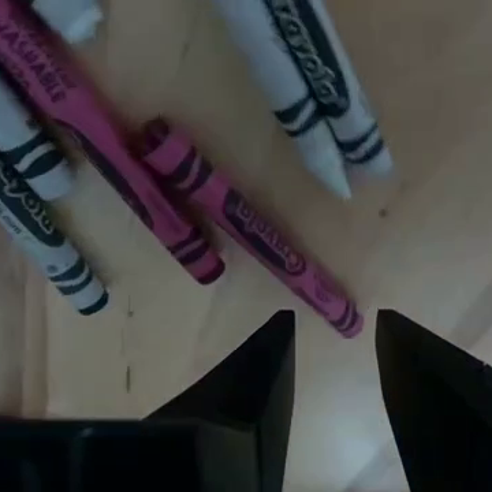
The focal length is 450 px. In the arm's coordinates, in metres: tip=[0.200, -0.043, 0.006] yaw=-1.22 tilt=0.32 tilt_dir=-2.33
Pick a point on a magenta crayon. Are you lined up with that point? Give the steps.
Magenta crayon: pixel (250, 224)
Going straight down, the gripper lands at: (327, 288)
Error right in the image: about -0.019 m
Error up in the image: about 0.023 m
Image right, in the arm's axes = (cos(yaw), sin(yaw)) = (cos(-1.22), sin(-1.22)) = (0.344, -0.939)
Image up, in the arm's axes = (-sin(yaw), cos(yaw)) = (0.939, 0.344)
Move = error right * image right + error up * image up = -0.019 * (0.344, -0.939) + 0.023 * (0.939, 0.344) = (0.015, 0.026) m
Target = tip + move = (0.200, -0.043) + (0.015, 0.026) = (0.215, -0.017) m
Length of the move = sqrt(0.015^2 + 0.026^2) = 0.030 m
Lined up (within 0.02 m)? 0.030 >= 0.02, so no
